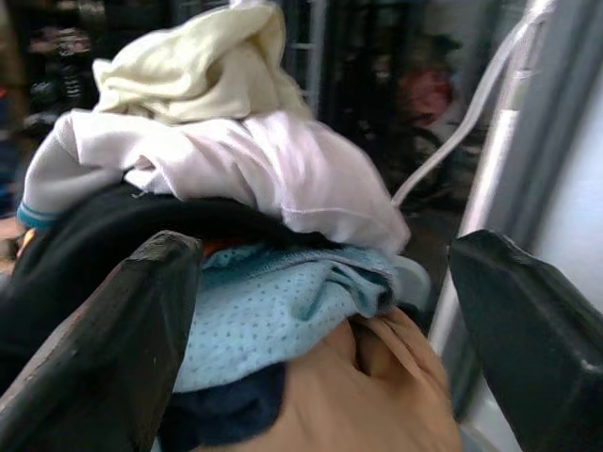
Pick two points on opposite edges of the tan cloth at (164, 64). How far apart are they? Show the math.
Actual size ≈ 14.2 cm
Edges: (92, 68), (280, 59)
Size in pixels = √((280 − 92)² + (68 − 59)²) = 188 px
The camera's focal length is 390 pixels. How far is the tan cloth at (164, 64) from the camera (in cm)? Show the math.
Depth = focal length × actual size / size in pixels = 390 × 14.2 / 188 = 29.5 cm
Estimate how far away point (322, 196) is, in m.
0.252
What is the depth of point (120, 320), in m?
0.062
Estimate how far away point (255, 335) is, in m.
0.202
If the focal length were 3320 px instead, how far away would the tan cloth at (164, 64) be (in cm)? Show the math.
Depth = focal length × actual size / size in pixels = 3320 × 14.2 / 188 = 250.8 cm
